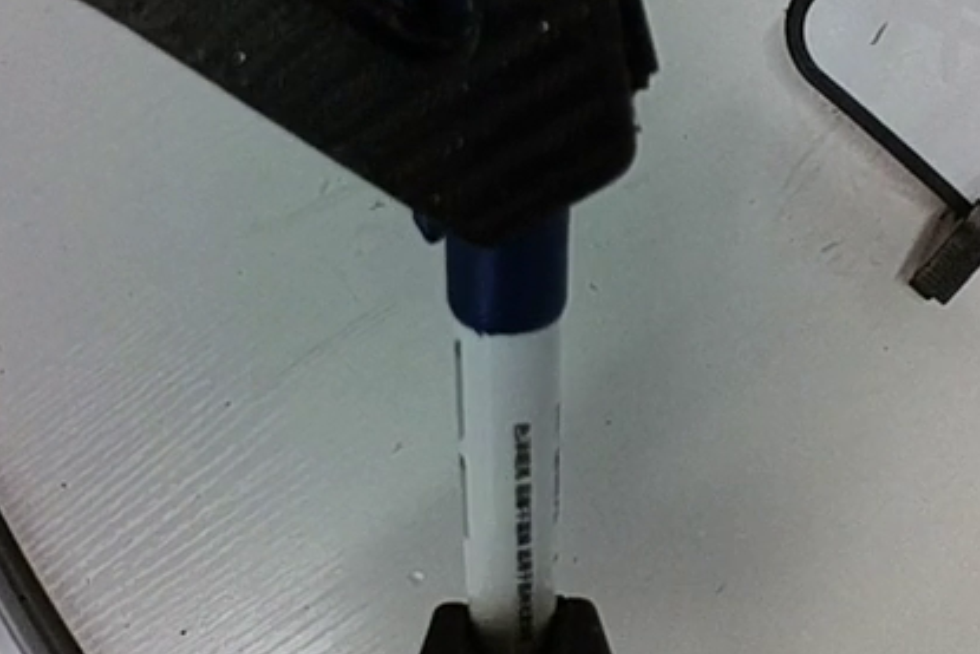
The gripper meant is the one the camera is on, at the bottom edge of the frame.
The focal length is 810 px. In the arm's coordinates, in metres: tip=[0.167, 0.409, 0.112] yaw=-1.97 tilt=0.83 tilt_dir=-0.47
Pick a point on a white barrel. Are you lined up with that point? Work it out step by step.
White barrel: pixel (511, 459)
Where the gripper would land if lowered straight down: (536, 629)
Offset right in the image: about -0.004 m
Offset up in the image: about 0.021 m
Image right, in the arm's axes = (cos(yaw), sin(yaw)) = (cos(-1.97), sin(-1.97)) = (-0.389, -0.921)
Image up, in the arm's axes = (-sin(yaw), cos(yaw)) = (0.921, -0.389)
Move = offset right * image right + offset up * image up = -0.004 * (-0.389, -0.921) + 0.021 * (0.921, -0.389) = (0.021, -0.004) m
New position = tip + move = (0.167, 0.409) + (0.021, -0.004) = (0.188, 0.405) m
Distance to move = sqrt(0.021^2 + (-0.004)^2) = 0.021 m
Lined up (within 0.02 m)? 0.021 >= 0.02, so no
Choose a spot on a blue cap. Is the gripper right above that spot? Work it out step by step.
Blue cap: pixel (506, 272)
Where the gripper would land if lowered straight down: (536, 629)
Offset right in the image: about -0.006 m
Offset up in the image: about 0.039 m
Image right, in the arm's axes = (cos(yaw), sin(yaw)) = (cos(-1.97), sin(-1.97)) = (-0.389, -0.921)
Image up, in the arm's axes = (-sin(yaw), cos(yaw)) = (0.921, -0.389)
Move = offset right * image right + offset up * image up = -0.006 * (-0.389, -0.921) + 0.039 * (0.921, -0.389) = (0.038, -0.010) m
New position = tip + move = (0.167, 0.409) + (0.038, -0.010) = (0.205, 0.399) m
Distance to move = sqrt(0.038^2 + (-0.010)^2) = 0.039 m
Lined up (within 0.02 m)? 0.039 >= 0.02, so no
